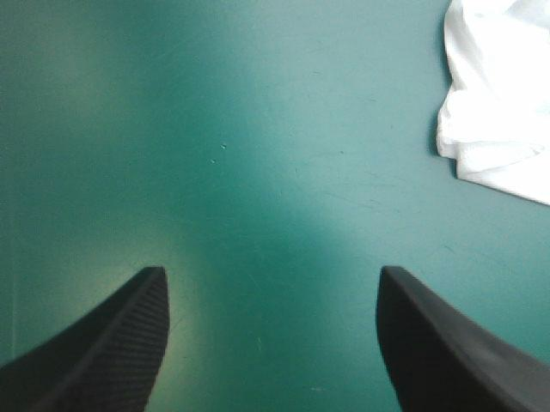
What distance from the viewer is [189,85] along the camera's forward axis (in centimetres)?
33.0

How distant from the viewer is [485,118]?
0.301 m

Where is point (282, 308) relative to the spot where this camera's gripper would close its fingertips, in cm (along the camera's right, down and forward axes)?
(0.6, 5.8, 18.9)

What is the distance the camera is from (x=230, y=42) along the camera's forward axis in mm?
330

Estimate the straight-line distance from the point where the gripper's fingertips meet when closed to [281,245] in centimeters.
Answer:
19.3

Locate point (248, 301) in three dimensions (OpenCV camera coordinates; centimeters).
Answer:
(-1.7, 8.6, 31.1)

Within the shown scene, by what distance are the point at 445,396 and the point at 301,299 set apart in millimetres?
234

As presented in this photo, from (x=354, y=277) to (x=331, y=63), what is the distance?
160mm

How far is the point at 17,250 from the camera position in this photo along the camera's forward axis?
0.331 m

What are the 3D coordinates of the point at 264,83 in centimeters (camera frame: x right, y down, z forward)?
(-0.5, -7.7, 32.5)

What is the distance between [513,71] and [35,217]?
0.370 metres

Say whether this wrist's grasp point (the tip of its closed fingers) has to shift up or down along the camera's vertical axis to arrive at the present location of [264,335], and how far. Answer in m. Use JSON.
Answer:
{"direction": "down", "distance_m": 0.077}

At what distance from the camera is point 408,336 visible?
0.097 m

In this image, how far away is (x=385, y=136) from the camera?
0.313 meters

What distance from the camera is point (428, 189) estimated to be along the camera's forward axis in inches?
12.06

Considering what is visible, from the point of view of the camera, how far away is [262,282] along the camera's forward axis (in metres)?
0.312

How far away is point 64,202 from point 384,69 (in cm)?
26.3

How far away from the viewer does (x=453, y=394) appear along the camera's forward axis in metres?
0.075

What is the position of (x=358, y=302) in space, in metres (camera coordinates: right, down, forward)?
(0.062, 0.084, 0.304)

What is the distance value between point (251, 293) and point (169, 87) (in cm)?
17.0

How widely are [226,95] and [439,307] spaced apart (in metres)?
0.262

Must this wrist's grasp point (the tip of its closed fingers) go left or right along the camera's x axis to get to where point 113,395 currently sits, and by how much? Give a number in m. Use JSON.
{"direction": "left", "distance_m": 0.032}
